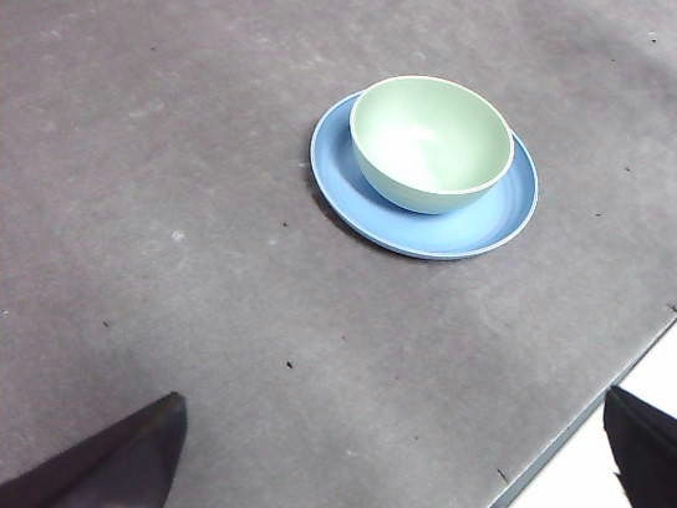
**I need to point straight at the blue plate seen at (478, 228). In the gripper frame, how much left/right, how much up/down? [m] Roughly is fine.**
0.07 right, 0.06 down

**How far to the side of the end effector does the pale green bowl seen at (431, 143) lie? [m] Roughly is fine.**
0.03 right

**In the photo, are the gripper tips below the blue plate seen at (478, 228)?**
yes

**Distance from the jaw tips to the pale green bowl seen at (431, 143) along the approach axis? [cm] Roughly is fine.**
43

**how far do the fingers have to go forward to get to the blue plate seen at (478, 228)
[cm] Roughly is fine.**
35

